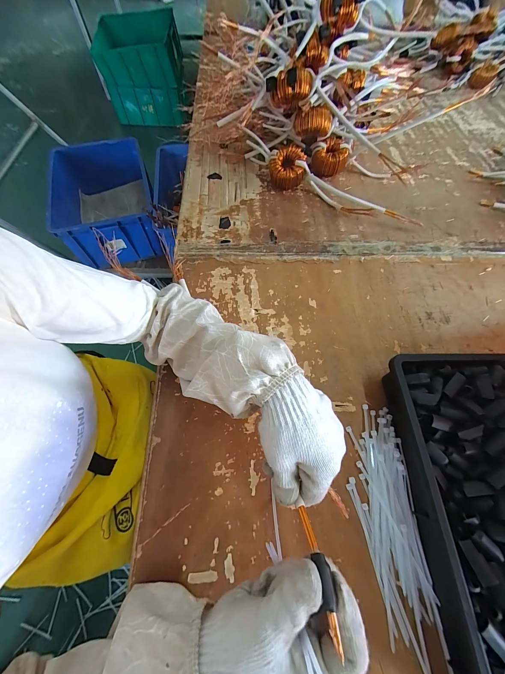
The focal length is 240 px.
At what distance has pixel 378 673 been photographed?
0.811 ft

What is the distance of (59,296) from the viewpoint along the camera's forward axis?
20.5cm

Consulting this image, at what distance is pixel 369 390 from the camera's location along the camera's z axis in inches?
14.36

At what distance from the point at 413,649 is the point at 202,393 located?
34.3 centimetres

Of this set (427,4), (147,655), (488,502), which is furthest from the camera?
(427,4)

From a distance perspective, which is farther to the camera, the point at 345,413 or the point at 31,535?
the point at 345,413

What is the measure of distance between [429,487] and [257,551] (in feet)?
0.69

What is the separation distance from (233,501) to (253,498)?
0.085ft

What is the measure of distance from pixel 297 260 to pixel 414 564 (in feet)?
1.52

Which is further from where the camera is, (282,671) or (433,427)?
(433,427)

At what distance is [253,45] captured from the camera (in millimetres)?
495

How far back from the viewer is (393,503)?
297mm

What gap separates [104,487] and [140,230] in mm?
1030

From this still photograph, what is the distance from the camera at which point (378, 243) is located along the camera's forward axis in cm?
49.1

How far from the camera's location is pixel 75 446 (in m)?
0.26

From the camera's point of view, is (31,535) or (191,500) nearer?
(31,535)

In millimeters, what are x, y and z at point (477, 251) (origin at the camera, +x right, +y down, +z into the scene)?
(459, -175, 492)

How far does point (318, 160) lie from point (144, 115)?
232.8 centimetres

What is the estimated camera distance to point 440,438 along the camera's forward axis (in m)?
0.29

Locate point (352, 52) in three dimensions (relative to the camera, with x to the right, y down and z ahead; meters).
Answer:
(0.240, -0.678, 0.577)

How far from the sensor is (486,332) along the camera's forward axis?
0.41 meters

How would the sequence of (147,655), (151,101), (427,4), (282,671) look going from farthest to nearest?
1. (151,101)
2. (427,4)
3. (147,655)
4. (282,671)

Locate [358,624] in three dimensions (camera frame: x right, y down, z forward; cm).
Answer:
(7.8, 21.2, 17.8)
